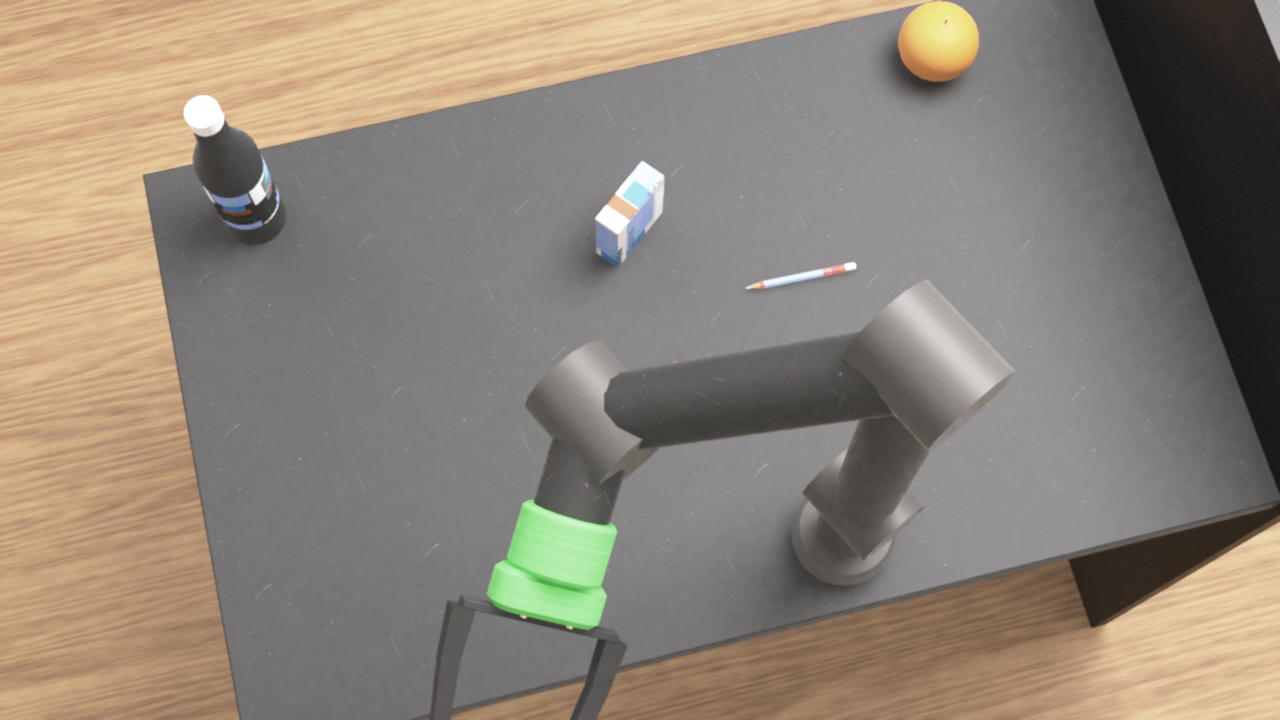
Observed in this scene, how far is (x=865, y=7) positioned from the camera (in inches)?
99.92

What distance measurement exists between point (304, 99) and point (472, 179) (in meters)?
0.869

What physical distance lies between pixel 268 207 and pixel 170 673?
33.81 inches

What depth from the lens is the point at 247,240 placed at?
5.443 feet

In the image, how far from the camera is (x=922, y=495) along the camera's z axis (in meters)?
1.602

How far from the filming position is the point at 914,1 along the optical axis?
2542 mm

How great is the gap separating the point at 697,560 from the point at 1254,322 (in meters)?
0.559

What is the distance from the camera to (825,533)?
151.6 centimetres

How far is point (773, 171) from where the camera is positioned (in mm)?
1702

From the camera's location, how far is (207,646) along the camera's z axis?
2232 mm

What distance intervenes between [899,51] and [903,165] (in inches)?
5.02

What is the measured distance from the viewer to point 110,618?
7.353 ft

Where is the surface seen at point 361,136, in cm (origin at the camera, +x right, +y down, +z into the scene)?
(-27.9, -22.4, 170.8)

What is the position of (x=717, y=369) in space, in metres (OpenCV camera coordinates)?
(0.050, 0.006, 1.092)

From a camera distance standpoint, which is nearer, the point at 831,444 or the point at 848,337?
the point at 848,337

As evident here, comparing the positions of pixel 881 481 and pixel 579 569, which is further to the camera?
pixel 881 481

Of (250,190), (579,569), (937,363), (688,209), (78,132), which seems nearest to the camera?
(937,363)
